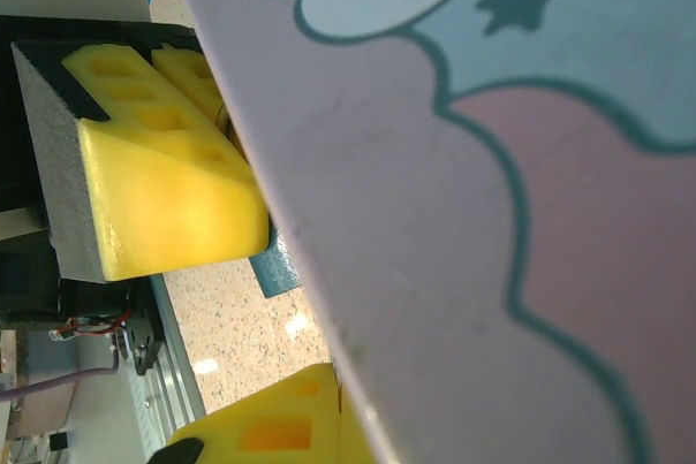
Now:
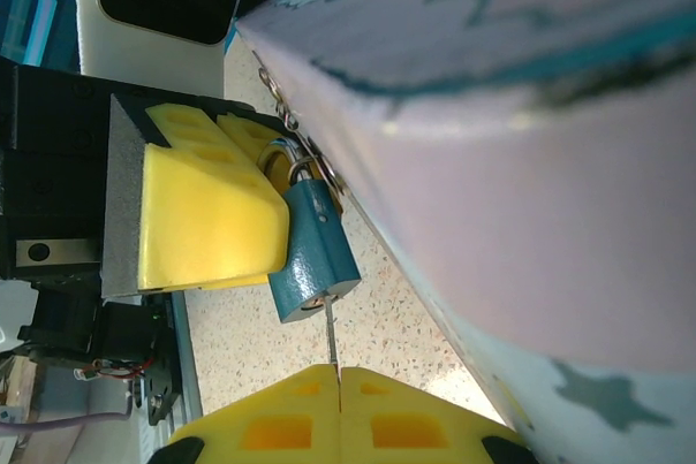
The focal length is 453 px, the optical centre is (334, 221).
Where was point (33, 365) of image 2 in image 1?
[13, 331]
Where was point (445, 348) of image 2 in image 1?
hidden
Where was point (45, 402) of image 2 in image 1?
[32, 365]
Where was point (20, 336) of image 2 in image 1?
out of view
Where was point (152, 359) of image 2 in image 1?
[130, 311]
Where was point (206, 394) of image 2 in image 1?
[189, 339]
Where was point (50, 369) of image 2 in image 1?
[30, 332]
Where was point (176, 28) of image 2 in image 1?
out of view
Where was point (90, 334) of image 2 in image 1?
[58, 294]
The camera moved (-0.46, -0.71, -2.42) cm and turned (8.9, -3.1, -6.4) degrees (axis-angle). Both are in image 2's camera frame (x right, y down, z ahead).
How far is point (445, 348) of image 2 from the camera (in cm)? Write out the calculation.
Match in image 1: hidden, so can't triangulate
Depth ≈ 20.8 cm
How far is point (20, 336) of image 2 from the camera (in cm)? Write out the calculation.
Match in image 1: out of view, so can't triangulate
Depth ≈ 40.1 cm
